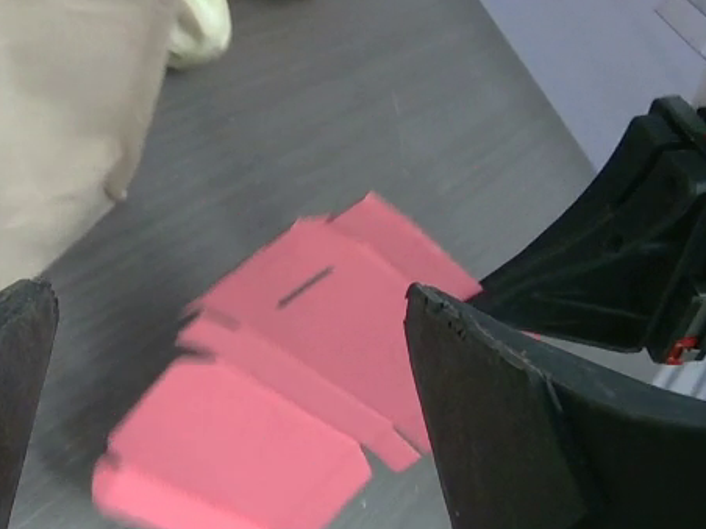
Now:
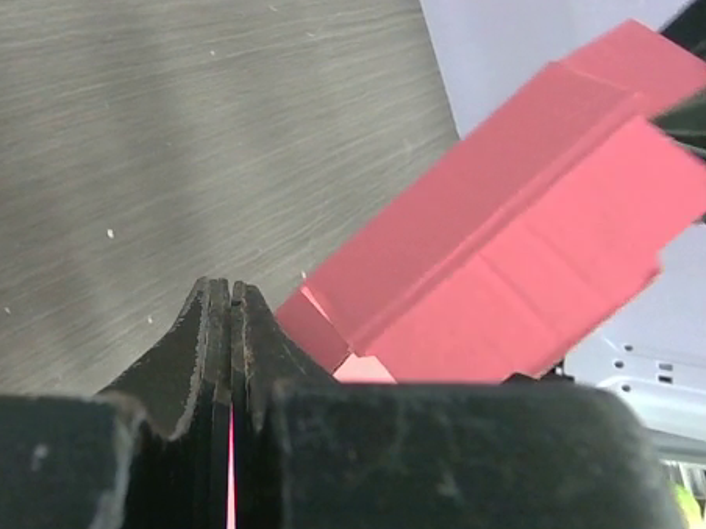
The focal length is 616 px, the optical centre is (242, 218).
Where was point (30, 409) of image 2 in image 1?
on the gripper
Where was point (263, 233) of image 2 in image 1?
hidden
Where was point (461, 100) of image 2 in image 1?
hidden
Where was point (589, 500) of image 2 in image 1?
on the gripper
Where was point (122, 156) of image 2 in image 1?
hidden
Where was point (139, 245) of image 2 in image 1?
hidden
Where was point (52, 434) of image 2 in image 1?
on the gripper
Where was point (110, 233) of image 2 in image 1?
hidden
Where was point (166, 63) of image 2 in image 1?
hidden
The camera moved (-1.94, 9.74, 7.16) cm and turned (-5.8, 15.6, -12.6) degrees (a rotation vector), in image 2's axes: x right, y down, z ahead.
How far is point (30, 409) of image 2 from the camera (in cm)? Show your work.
Match in image 1: it moves with the camera, so can't triangulate
Estimated depth ≈ 3.4 cm
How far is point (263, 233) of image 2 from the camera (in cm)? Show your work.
Match in image 1: hidden, so can't triangulate
Estimated depth ≈ 48.3 cm
